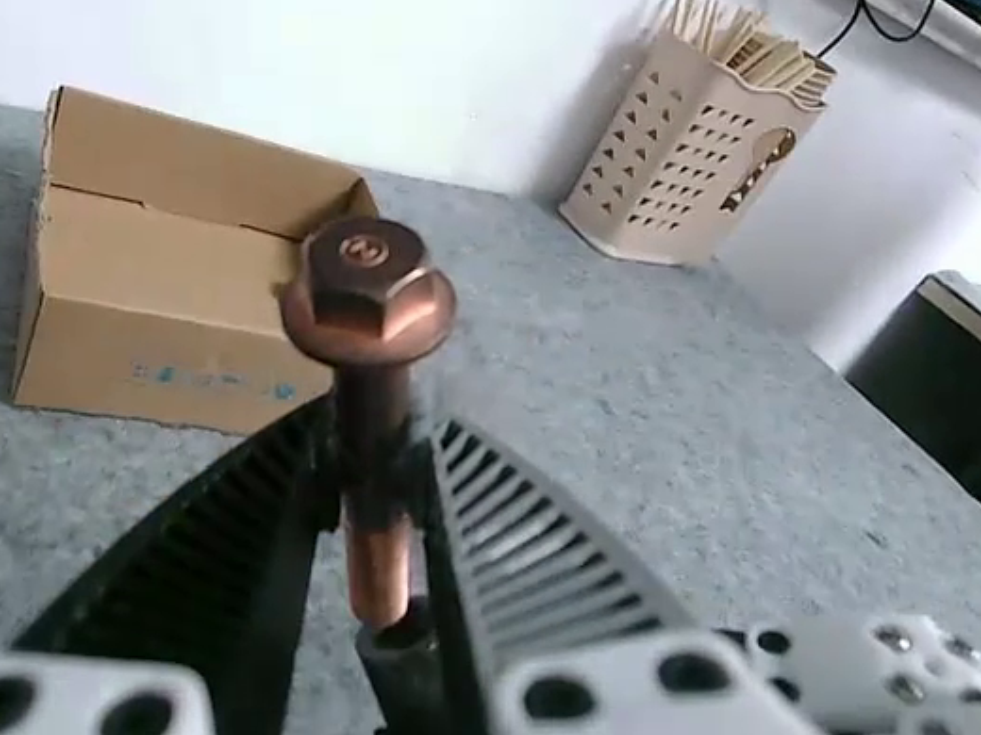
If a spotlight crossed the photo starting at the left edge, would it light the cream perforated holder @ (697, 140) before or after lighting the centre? After
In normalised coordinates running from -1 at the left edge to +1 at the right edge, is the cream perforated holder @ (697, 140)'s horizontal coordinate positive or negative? Positive
